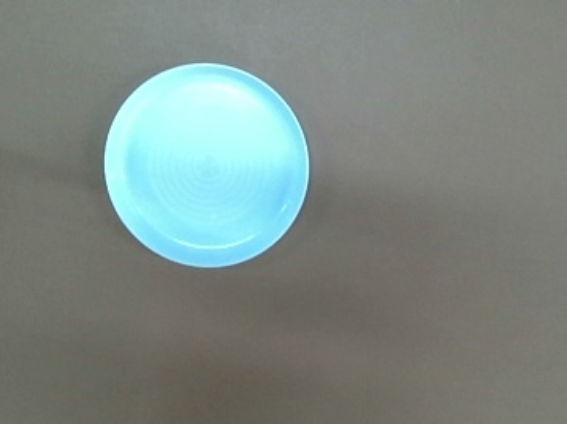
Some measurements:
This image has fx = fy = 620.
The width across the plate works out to 187 mm.
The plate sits 567 mm from the camera.
